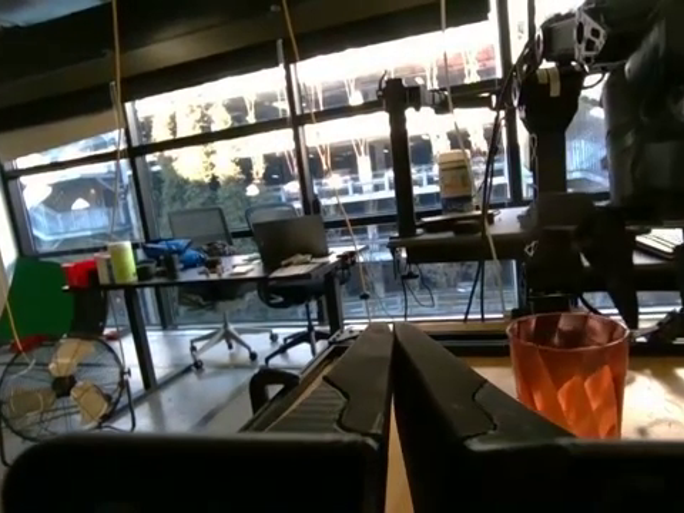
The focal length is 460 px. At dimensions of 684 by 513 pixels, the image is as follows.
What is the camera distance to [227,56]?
3.639 m

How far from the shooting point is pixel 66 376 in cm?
241.1

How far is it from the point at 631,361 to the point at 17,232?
534.1 cm

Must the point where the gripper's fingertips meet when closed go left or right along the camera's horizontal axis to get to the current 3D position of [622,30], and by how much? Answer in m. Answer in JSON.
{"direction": "right", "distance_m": 0.212}

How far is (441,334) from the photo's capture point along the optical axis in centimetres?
81.1

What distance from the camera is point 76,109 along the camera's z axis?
13.565 feet

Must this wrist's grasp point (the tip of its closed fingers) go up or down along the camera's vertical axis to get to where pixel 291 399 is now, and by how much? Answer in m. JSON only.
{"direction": "down", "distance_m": 0.185}

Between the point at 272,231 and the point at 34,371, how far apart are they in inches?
61.90

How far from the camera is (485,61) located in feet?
10.202

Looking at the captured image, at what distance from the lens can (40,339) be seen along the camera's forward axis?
10.032 feet

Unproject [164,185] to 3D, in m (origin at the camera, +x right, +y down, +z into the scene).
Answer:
(-1.530, -0.607, 4.001)

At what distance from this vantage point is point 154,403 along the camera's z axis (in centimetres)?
273.5

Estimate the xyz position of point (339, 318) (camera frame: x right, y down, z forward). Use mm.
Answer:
(-10, 337, 2501)

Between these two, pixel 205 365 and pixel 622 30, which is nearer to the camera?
pixel 622 30

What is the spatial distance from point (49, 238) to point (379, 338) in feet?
16.951

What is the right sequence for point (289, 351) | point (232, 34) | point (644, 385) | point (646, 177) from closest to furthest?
point (646, 177) < point (644, 385) < point (289, 351) < point (232, 34)

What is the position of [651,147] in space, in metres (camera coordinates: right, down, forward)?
(0.233, -0.082, 0.341)

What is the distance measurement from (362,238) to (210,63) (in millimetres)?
1861

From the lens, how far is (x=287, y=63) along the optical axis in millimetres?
3503

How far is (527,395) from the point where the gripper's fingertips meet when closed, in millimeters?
349

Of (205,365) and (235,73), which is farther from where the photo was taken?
(235,73)

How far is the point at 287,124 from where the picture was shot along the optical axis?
359.1 cm

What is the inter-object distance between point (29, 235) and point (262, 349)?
2.890 meters

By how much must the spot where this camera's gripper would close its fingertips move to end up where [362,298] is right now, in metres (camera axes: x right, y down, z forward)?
(0.142, 0.290, 3.284)

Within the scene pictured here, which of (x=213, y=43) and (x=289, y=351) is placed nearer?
(x=289, y=351)

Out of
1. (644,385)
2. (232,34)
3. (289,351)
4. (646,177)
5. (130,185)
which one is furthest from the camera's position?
(130,185)

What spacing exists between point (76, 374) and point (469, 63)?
3094 millimetres
